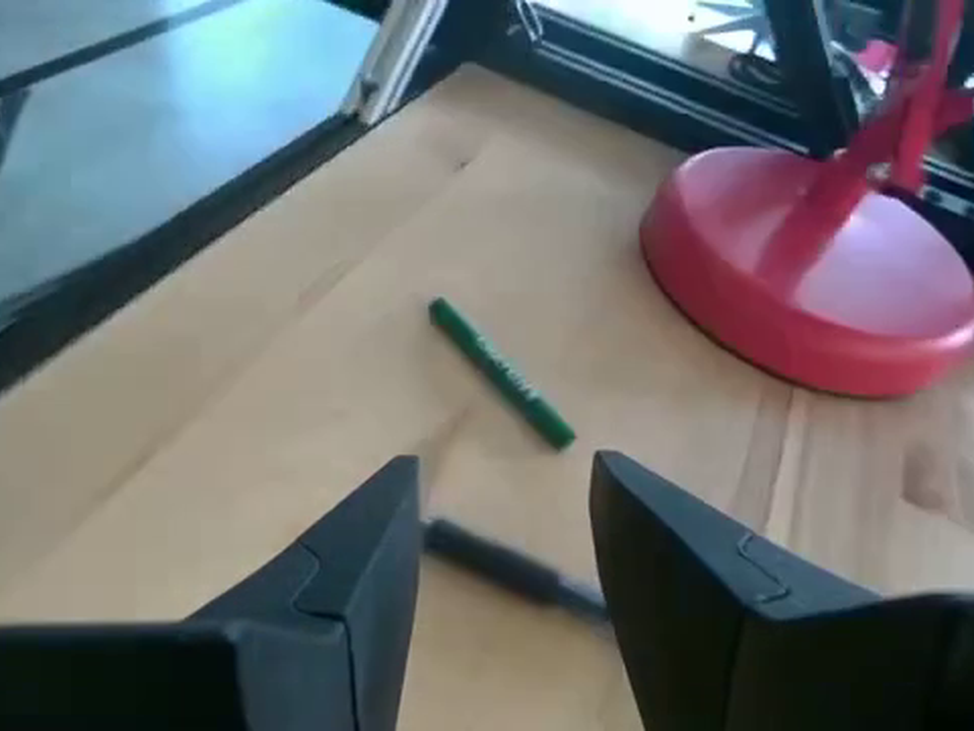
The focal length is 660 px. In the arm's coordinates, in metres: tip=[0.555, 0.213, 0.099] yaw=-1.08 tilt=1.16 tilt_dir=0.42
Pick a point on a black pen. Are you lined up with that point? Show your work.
Black pen: at (520, 573)
Spot straight below the gripper: (426, 675)
Gap right in the image ≈ 0.025 m
Gap up in the image ≈ 0.026 m
Image right, in the arm's axes = (cos(yaw), sin(yaw)) = (cos(-1.08), sin(-1.08)) = (0.471, -0.882)
Image up, in the arm's axes = (-sin(yaw), cos(yaw)) = (0.882, 0.471)
Move = gap right × image right + gap up × image up = 0.025 × (0.471, -0.882) + 0.026 × (0.882, 0.471) = (0.035, -0.010) m
Target = tip + move = (0.555, 0.213) + (0.035, -0.010) = (0.590, 0.203) m
Distance to move = √(0.035² + (-0.010)²) = 0.036 m
Lined up (within 0.02 m)? 0.036 ≥ 0.02, so no
